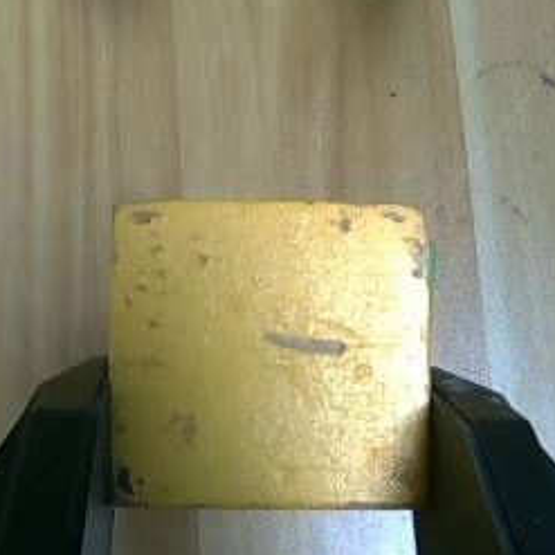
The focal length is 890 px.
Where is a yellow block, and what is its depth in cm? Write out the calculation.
Location: (266, 320)
Opposite edges: (111, 355), (425, 355)
Apparent size = 425 - 111 = 314 px
Actual size ~ 3.9 cm
Distance from the camera = focal length * actual size / apparent size = 890 * 3.9 / 314 = 11.1 cm
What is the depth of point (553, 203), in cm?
24.1
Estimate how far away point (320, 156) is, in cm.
24.8
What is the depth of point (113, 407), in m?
0.112
